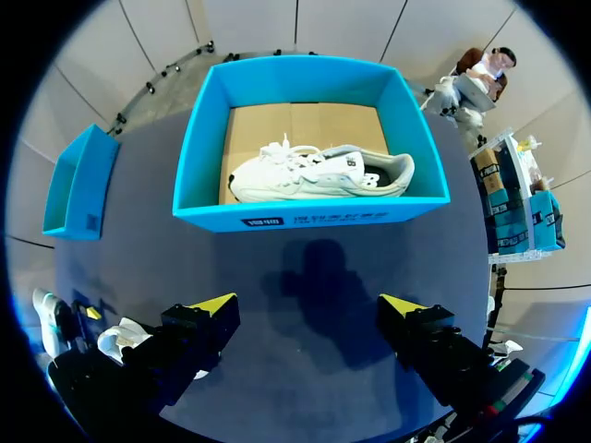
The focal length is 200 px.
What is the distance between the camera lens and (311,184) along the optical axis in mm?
257

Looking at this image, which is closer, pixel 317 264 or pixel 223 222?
pixel 223 222

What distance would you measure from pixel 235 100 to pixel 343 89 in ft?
0.801

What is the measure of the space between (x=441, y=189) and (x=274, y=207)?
0.238 meters

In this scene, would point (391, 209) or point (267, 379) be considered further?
point (267, 379)

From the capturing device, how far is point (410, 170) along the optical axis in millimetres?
242

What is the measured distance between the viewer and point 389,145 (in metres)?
0.376

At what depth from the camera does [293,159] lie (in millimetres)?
268

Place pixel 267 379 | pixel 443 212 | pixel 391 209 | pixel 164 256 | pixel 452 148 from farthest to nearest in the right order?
pixel 452 148
pixel 443 212
pixel 164 256
pixel 267 379
pixel 391 209

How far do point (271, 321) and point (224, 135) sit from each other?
0.383 meters

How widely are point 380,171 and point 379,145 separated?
0.111 meters

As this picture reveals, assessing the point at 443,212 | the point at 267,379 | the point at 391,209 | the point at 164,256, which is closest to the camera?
the point at 391,209

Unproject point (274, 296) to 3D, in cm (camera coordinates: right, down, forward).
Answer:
(-5.9, 12.2, 32.0)

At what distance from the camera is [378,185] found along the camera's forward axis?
0.317 meters

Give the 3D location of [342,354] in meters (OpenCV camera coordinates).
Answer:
(0.063, 0.243, 0.308)

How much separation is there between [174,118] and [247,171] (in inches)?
13.60

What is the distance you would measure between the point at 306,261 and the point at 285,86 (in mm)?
360

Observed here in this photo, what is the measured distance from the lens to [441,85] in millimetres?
840

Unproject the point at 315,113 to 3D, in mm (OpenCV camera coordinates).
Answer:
(15, -253, 383)

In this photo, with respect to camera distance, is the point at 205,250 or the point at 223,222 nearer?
the point at 223,222

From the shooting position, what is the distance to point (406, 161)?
0.246 meters

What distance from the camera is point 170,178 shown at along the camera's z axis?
0.342 meters

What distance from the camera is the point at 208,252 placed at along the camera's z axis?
0.324 metres
